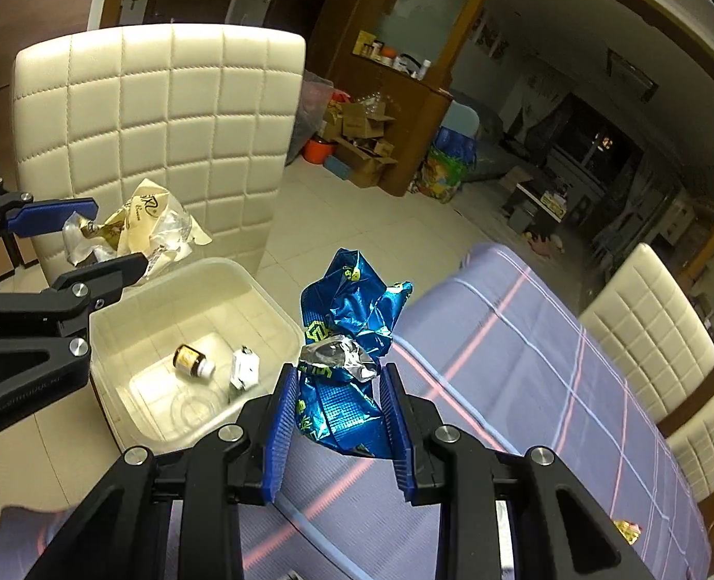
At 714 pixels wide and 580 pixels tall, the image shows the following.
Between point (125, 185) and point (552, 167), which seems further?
point (552, 167)

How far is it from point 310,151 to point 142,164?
2.043 m

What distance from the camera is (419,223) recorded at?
2.153 m

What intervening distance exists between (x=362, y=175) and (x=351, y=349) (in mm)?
2193

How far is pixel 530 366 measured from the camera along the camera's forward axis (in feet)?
1.112

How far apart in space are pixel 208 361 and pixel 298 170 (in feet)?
6.119

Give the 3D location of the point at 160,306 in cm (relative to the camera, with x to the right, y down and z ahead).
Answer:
(-31.3, 2.4, 44.1)

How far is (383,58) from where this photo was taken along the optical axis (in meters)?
1.926

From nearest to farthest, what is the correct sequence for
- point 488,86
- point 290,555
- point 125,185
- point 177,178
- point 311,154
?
point 290,555
point 125,185
point 177,178
point 311,154
point 488,86

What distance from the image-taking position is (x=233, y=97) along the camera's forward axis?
0.331 metres

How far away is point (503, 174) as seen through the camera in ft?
13.099

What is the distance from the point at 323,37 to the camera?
6.379 ft

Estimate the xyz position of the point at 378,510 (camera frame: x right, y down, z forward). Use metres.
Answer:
(0.016, 0.147, 0.176)

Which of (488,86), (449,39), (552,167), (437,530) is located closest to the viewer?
(437,530)

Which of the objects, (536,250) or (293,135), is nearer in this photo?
(293,135)

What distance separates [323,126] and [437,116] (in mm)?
797

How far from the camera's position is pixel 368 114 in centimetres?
189.1

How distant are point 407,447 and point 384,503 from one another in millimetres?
153

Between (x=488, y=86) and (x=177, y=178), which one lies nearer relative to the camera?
(x=177, y=178)

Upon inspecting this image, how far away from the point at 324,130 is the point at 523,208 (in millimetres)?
2053

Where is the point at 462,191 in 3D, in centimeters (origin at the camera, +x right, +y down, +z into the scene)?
(108.2, -100.0, 301.6)

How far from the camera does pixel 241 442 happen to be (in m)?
0.069

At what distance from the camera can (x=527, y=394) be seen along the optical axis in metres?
0.304
